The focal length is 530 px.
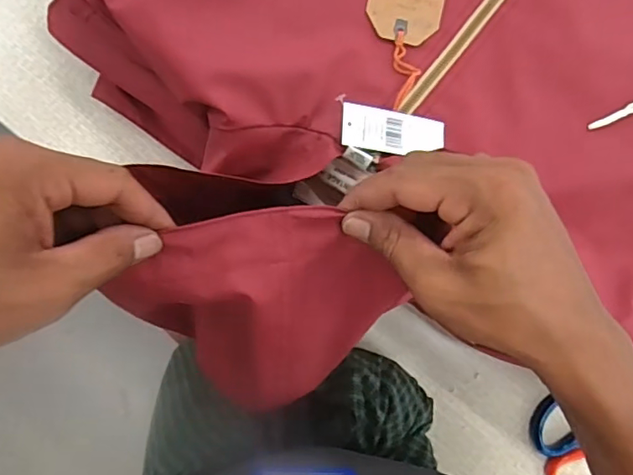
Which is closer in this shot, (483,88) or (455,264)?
(455,264)

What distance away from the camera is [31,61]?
48.6 cm

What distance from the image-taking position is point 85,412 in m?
1.20

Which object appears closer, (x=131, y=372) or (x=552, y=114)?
(x=552, y=114)

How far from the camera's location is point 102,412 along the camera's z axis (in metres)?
1.20

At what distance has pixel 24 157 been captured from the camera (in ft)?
0.67

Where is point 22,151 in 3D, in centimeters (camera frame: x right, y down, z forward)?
(-11.1, -3.2, 20.5)

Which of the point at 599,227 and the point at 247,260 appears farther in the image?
the point at 599,227

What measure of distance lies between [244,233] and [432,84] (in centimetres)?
22.3

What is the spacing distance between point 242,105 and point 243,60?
0.103 ft

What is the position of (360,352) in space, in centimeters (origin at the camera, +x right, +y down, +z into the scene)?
(3.6, 9.2, 42.4)

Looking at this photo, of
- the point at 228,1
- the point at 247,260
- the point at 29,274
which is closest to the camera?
the point at 29,274

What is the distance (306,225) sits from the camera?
0.891 feet

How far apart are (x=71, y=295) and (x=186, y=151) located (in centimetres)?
27.2

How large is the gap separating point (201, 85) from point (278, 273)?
0.557ft

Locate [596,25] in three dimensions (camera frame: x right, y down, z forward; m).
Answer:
(0.215, -0.163, 0.406)

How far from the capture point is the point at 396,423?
0.41m

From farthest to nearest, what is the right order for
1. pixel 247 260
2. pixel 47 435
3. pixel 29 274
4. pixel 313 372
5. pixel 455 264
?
pixel 47 435 → pixel 313 372 → pixel 247 260 → pixel 455 264 → pixel 29 274

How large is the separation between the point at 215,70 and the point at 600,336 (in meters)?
0.29

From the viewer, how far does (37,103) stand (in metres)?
0.49

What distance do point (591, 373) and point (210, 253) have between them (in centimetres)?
18.3

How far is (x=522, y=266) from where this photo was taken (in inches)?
8.63

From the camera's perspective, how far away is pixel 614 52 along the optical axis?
404 millimetres
